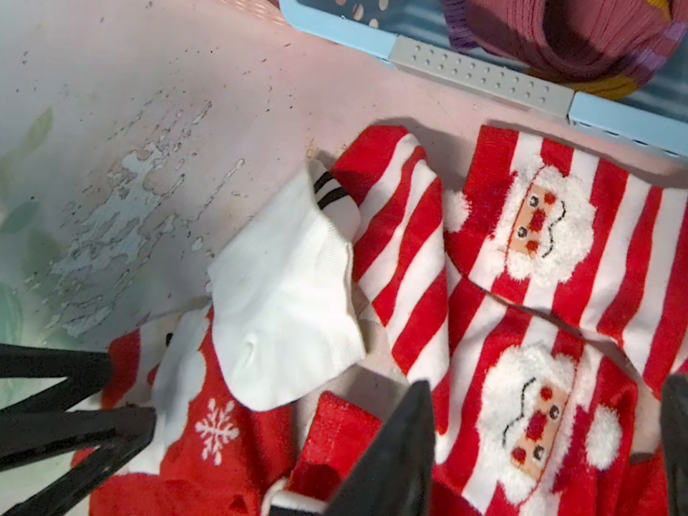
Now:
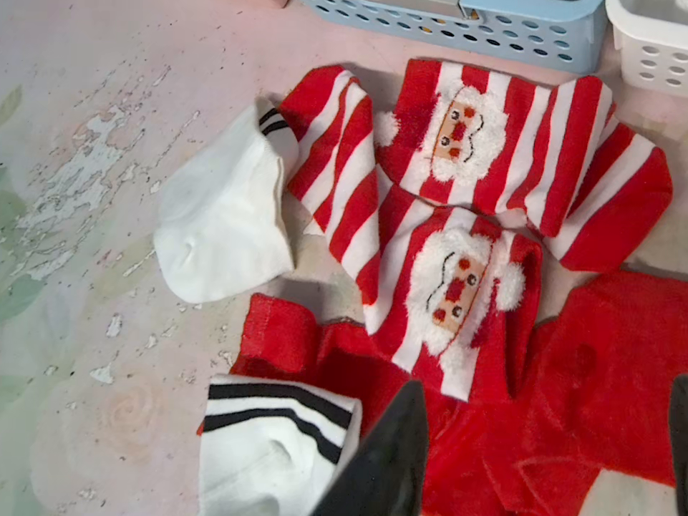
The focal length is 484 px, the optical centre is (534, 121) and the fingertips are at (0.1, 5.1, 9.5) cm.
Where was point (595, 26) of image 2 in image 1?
out of view
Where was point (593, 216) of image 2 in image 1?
out of view
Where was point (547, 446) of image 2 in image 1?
out of view
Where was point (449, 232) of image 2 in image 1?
[528, 349]
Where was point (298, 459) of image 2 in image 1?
out of view
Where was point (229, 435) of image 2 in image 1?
out of view
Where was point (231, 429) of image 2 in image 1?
out of view
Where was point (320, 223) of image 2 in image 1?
[380, 314]
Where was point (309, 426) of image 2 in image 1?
out of view
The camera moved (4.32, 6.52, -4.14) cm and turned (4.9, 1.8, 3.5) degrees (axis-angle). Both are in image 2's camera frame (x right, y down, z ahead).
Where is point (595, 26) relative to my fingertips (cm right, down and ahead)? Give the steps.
Match in image 1: out of view, so can't triangulate
Depth ≈ 23.8 cm
Right of the camera ≈ 3.0 cm
Down from the camera ≈ -4.4 cm
From the fingertips = (right, down, depth) - fingertips = (3.0, -4.4, 23.8) - (0.1, 5.1, 9.5) = (2.9, -9.5, 14.3) cm
Between the fingers? no
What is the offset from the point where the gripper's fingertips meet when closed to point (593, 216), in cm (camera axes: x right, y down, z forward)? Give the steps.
Match in image 1: out of view, so can't triangulate
Depth ≈ 25.6 cm
Right of the camera ≈ 3.1 cm
Down from the camera ≈ 4.7 cm
From the fingertips = (right, down, depth) - fingertips = (3.1, 4.7, 25.6) - (0.1, 5.1, 9.5) = (3.0, -0.4, 16.1) cm
Between the fingers? no
